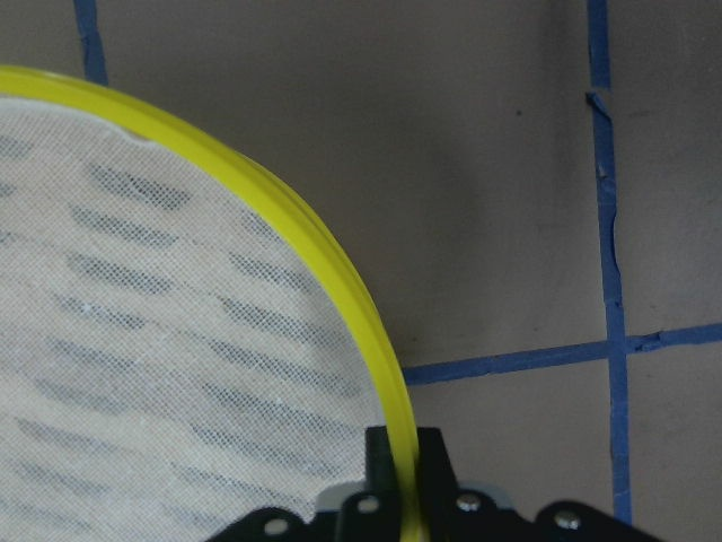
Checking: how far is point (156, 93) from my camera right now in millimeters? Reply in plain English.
Relative to the camera, point (156, 93) sits at a depth of 248 millimeters.

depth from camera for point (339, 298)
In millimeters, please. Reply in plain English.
The camera sees point (339, 298) at a depth of 133 millimeters.

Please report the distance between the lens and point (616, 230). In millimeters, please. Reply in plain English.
The range from the camera to point (616, 230) is 271 millimeters.

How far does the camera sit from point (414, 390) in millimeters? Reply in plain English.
The estimated depth of point (414, 390) from the camera is 275 millimeters.

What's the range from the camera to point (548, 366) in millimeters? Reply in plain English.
In camera coordinates, point (548, 366) has a depth of 279 millimeters.

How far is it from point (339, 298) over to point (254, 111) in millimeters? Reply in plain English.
The 3D distance between point (339, 298) and point (254, 111) comes to 152 millimeters.

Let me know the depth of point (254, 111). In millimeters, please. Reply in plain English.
The distance from the camera to point (254, 111) is 251 millimeters.

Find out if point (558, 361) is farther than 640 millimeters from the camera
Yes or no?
No

